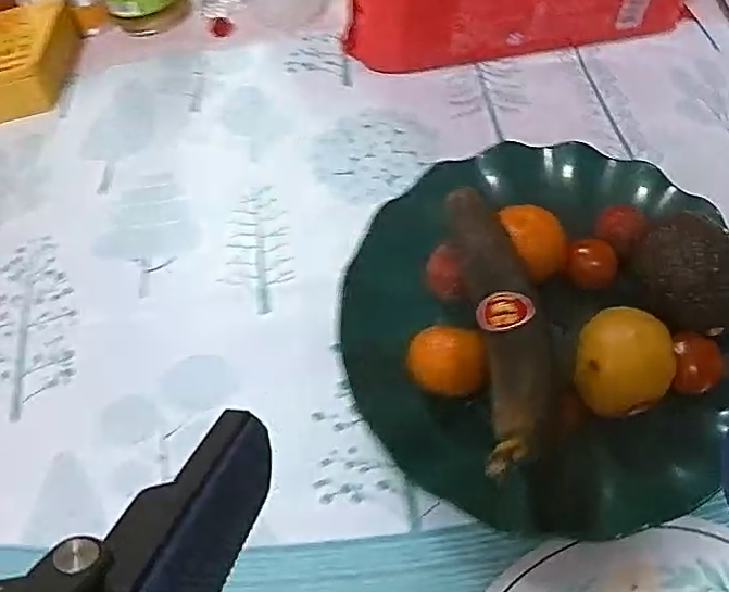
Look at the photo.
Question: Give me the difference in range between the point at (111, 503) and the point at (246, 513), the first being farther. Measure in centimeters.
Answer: 22.1 centimeters

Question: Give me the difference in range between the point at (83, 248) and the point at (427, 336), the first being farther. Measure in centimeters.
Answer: 9.3 centimeters

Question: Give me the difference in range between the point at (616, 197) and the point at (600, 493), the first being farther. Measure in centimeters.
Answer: 8.5 centimeters

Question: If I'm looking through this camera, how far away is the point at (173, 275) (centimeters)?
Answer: 40.0 centimeters

